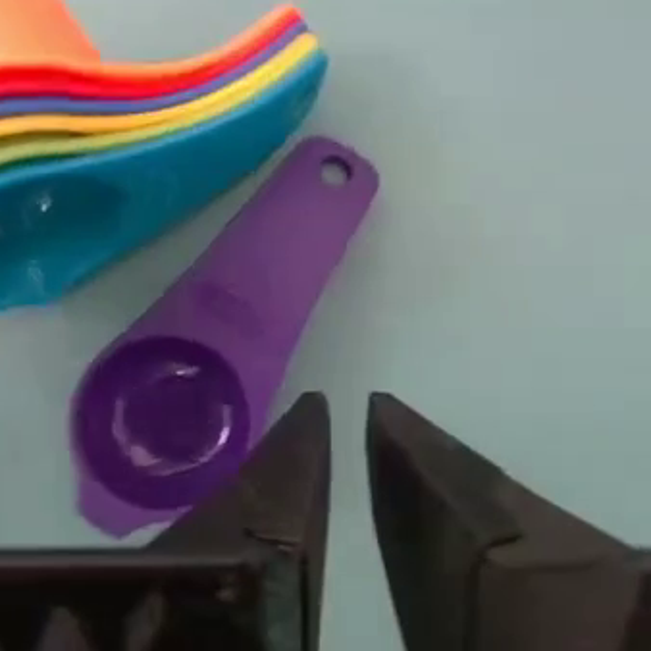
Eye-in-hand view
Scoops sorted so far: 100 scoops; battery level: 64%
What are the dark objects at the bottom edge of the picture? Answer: Gripper jaws
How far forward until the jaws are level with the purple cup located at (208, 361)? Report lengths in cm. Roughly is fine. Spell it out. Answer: Eight centimetres
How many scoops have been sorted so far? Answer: So far, 100 scoops have been sorted.
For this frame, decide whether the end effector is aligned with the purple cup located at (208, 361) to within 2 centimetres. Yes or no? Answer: No
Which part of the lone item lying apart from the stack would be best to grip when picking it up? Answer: Its flat handle
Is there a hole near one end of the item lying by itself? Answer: Yes, there is
